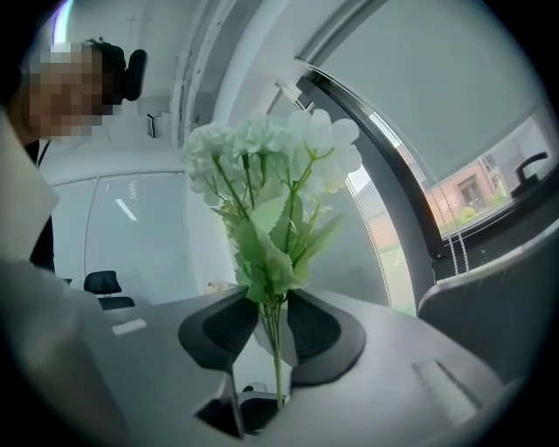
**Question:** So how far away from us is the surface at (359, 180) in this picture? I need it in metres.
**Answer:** The distance between the lens and the surface at (359, 180) is 0.329 metres.

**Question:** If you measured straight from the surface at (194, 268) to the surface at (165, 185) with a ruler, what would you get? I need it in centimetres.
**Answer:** The Euclidean distance from the surface at (194, 268) to the surface at (165, 185) measures 101.2 centimetres.

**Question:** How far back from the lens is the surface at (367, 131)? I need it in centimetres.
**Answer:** The estimated depth of the surface at (367, 131) from the camera is 29.2 centimetres.

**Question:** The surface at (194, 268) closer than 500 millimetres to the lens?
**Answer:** no

